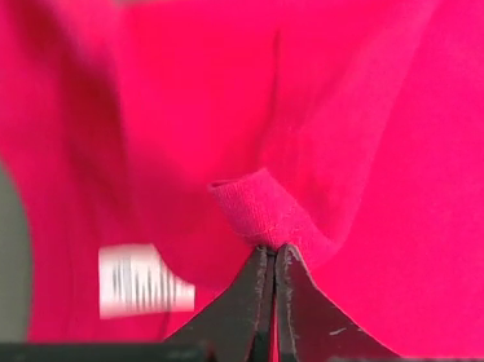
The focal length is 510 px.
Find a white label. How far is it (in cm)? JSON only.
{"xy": [143, 279], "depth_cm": 22.9}
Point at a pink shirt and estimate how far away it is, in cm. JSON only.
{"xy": [434, 115], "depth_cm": 28.8}
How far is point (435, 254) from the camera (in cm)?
27.3
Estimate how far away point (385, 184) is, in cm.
27.1
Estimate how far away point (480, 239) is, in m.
0.28
